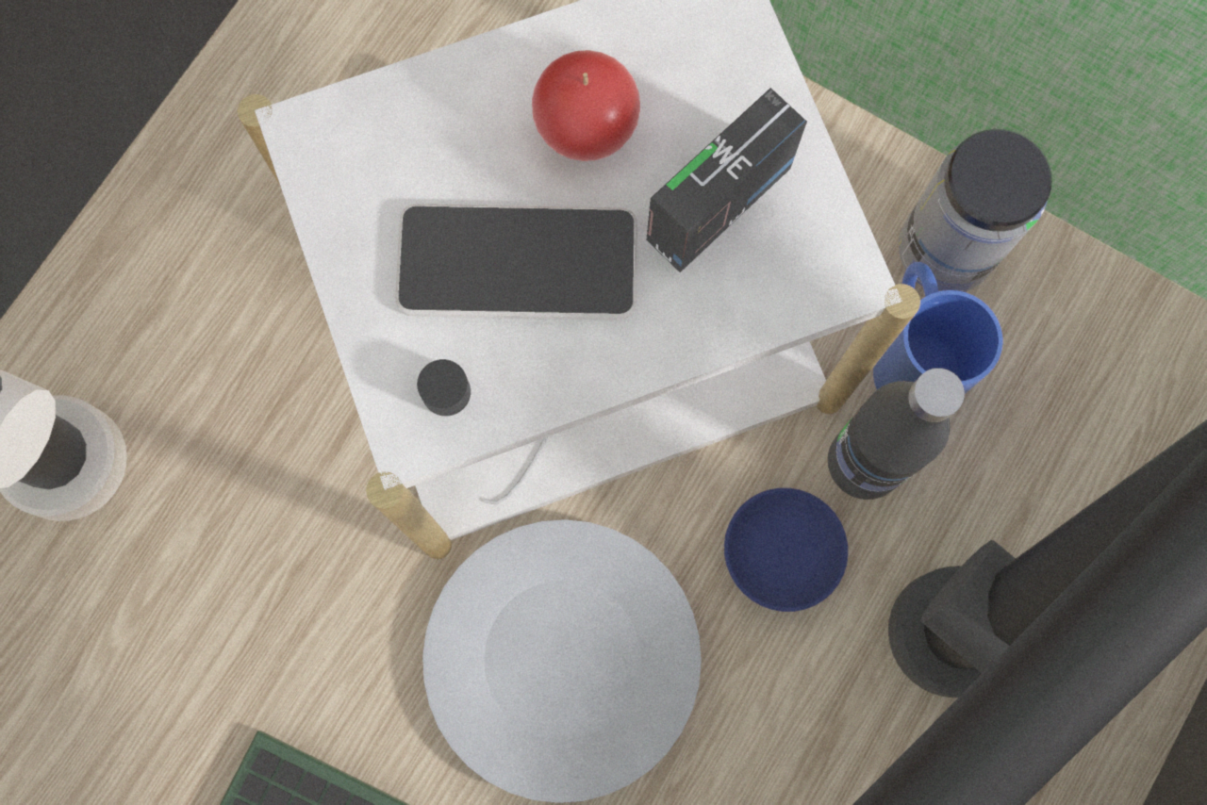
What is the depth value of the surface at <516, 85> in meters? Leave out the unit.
0.831

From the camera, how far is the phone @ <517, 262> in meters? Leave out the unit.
0.797

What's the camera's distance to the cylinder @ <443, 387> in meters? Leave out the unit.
0.766

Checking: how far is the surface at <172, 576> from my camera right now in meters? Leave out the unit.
1.024

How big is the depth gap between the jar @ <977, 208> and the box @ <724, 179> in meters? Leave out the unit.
0.187

